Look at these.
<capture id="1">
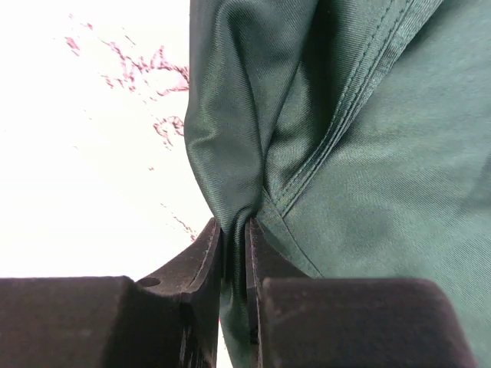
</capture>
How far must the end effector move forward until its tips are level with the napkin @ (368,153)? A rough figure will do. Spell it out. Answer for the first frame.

eighteen millimetres

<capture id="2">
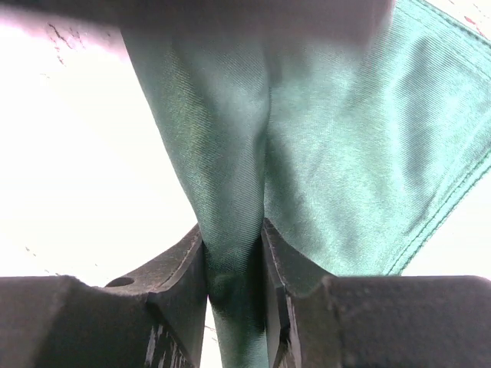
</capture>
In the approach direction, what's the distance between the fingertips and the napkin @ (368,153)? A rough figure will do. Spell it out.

twenty millimetres

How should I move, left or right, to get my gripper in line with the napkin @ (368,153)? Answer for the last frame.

right

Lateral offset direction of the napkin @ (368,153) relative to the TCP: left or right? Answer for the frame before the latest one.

right

